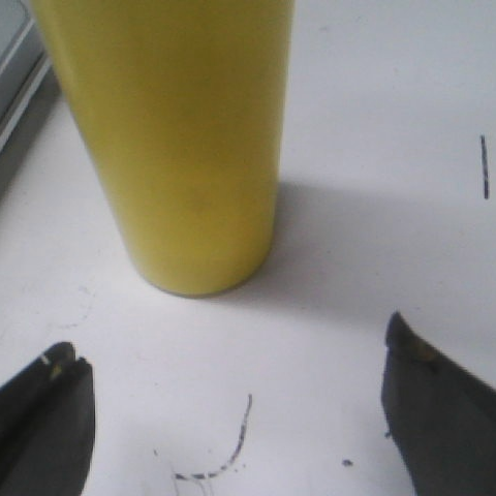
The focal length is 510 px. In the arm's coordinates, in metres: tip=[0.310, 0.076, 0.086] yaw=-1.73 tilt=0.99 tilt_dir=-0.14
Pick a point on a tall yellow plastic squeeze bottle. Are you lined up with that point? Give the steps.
Tall yellow plastic squeeze bottle: at (173, 83)
Spot straight below the gripper: (244, 447)
Gap right in the image: about -0.012 m
Gap up in the image: about 0.048 m
Image right, in the arm's axes = (cos(yaw), sin(yaw)) = (cos(-1.73), sin(-1.73)) = (-0.159, -0.987)
Image up, in the arm's axes = (-sin(yaw), cos(yaw)) = (0.987, -0.159)
Move = gap right * image right + gap up * image up = -0.012 * (-0.159, -0.987) + 0.048 * (0.987, -0.159) = (0.049, 0.004) m
Target = tip + move = (0.310, 0.076) + (0.049, 0.004) = (0.359, 0.080) m
Distance to move = sqrt(0.049^2 + 0.004^2) = 0.049 m
Lined up (within 0.02 m)? 0.049 >= 0.02, so no
